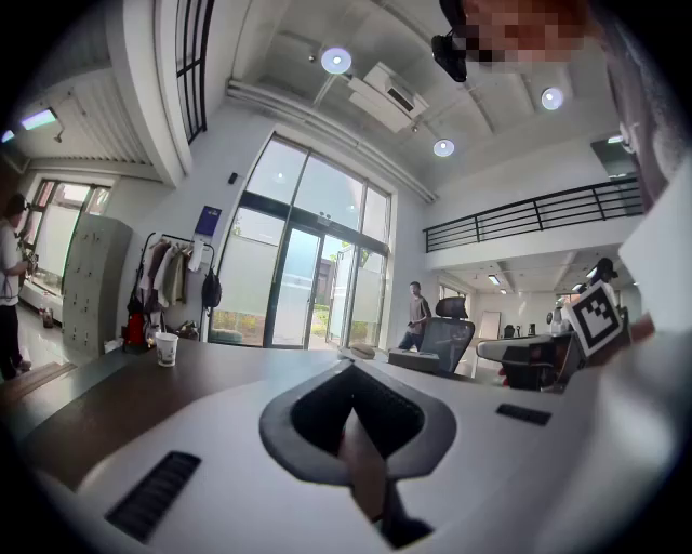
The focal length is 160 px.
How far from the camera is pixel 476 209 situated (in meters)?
3.343

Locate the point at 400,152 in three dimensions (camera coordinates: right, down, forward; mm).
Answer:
(1562, -3792, 4072)

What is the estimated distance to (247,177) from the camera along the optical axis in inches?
88.79

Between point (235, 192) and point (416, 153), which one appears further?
point (416, 153)

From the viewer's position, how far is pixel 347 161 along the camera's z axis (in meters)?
3.436

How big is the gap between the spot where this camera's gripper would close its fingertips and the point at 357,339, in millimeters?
3582

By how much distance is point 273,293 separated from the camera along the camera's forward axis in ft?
8.472

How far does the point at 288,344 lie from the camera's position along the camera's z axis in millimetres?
2693

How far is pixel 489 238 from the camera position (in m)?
3.051

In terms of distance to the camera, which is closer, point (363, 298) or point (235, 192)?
point (235, 192)

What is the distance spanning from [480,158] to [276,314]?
6.283 meters

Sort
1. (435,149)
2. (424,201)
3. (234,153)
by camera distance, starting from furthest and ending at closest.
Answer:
(424,201), (435,149), (234,153)

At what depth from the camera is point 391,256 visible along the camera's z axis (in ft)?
12.624

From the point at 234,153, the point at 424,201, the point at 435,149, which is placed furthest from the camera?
the point at 424,201

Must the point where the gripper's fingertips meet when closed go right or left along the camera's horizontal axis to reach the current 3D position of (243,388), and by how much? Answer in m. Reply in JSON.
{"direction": "left", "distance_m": 0.289}

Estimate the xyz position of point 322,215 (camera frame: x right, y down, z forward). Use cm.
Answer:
(-52.0, -125.1, 314.2)

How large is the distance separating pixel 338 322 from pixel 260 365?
2.948 meters

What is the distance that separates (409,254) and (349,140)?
313.3 cm

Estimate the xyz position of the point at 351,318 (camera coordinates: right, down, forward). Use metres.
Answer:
(0.070, 0.852, 3.344)

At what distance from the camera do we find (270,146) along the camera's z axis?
2684 mm

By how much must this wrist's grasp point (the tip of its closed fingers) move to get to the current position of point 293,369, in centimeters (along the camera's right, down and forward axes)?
(-21.5, 29.1, 43.9)

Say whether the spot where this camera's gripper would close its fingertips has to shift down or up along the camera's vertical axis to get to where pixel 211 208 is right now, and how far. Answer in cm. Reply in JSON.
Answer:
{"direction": "up", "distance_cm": 108.8}

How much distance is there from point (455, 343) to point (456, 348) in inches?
1.88

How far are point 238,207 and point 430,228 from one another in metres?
4.718

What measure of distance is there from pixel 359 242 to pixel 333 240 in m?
0.582

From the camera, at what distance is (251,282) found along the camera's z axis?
245.3 cm

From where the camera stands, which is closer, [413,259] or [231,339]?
[231,339]
